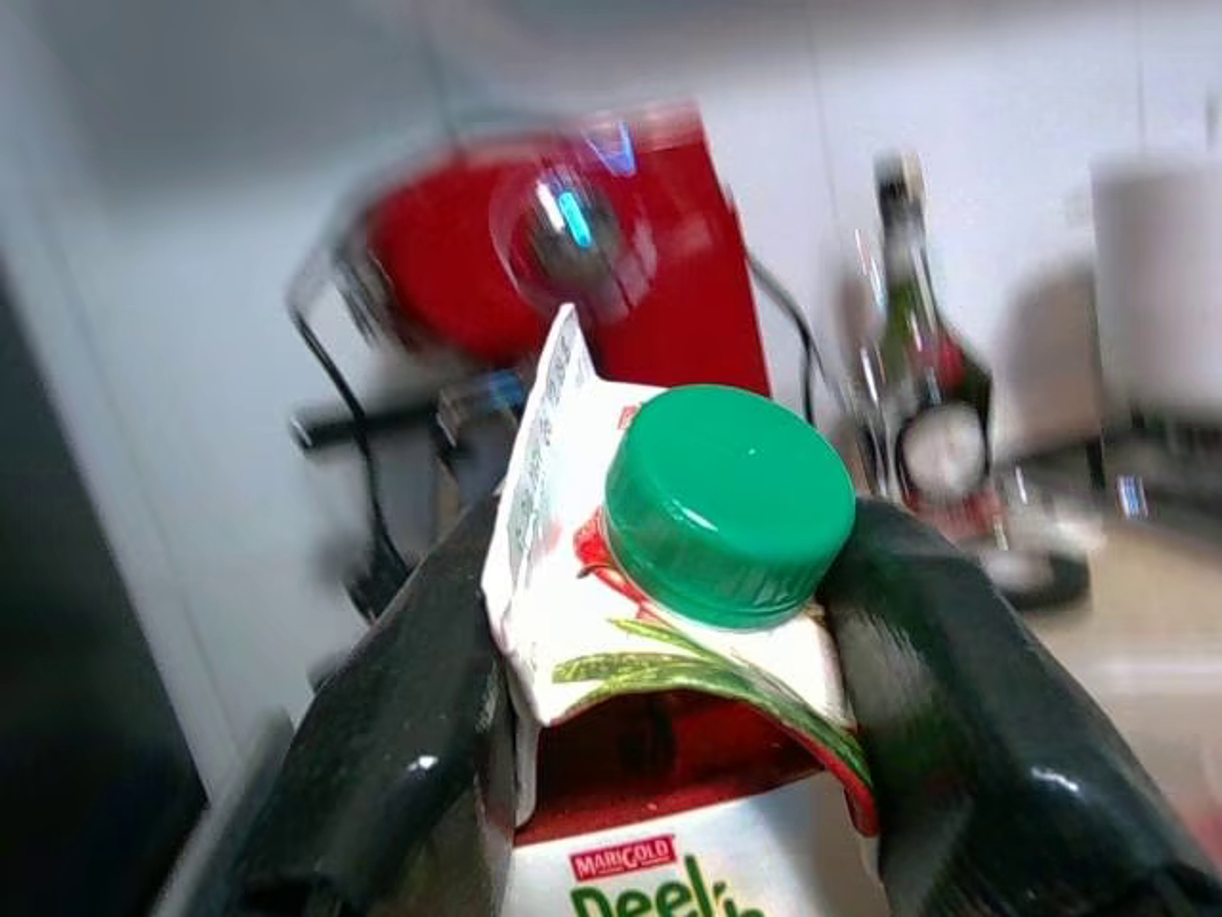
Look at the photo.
**Question:** Looking at the green cap located at <728, 511>, how wide is it in cm? Use a full sentence.
**Answer:** To fit around the green cap located at <728, 511>, the fingers should spread 2.5 centimeters.

